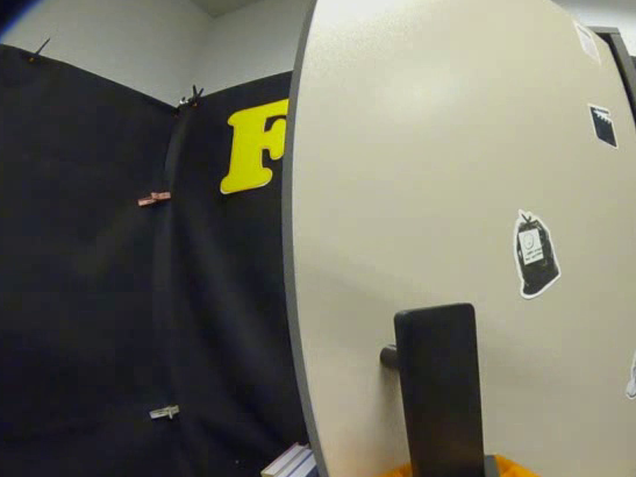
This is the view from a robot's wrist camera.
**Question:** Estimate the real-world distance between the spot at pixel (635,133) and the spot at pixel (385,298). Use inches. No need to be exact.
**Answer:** 12

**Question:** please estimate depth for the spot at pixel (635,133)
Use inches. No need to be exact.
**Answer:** 10

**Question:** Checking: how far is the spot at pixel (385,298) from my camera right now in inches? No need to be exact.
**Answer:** 5

